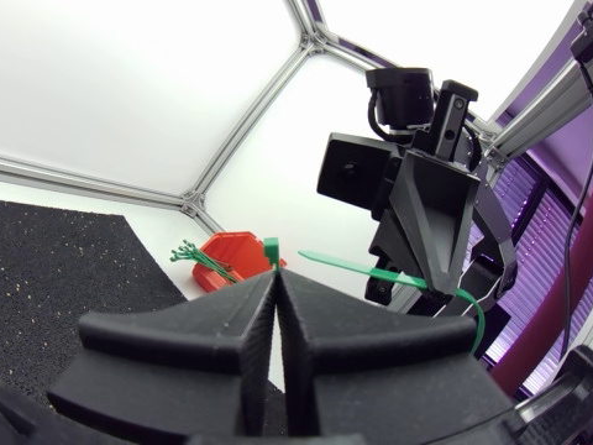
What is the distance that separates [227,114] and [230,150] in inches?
5.03

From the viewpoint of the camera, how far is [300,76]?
2.911ft

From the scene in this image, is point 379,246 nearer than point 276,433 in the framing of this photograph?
Yes

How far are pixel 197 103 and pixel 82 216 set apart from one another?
44.5 centimetres

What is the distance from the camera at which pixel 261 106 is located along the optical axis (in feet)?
2.911

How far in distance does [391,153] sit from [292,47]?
86.5 cm

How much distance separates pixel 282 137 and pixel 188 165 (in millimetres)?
323

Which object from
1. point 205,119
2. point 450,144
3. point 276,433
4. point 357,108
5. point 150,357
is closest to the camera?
point 150,357

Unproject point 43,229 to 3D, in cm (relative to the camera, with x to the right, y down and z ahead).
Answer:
(-42.0, 2.2, 32.8)

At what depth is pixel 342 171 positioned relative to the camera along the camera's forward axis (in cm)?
19.2

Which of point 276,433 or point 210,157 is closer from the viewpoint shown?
point 276,433

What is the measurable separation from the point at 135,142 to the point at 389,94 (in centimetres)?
64.2

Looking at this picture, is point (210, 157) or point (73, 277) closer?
point (73, 277)

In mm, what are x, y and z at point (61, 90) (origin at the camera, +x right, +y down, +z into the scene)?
(-457, -249, 356)

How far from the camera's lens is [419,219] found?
0.396 ft

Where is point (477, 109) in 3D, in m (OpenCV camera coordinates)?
(0.523, -0.306, 0.630)

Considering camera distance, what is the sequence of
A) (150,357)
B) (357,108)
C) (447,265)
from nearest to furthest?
1. (150,357)
2. (447,265)
3. (357,108)

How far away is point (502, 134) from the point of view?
0.570 metres

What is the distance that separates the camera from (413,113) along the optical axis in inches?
8.83

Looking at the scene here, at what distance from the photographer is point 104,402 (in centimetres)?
2.7

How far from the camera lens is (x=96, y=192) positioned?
0.557 meters

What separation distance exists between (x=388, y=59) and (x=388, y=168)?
75.2 centimetres

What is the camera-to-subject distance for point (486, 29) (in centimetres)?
37.7
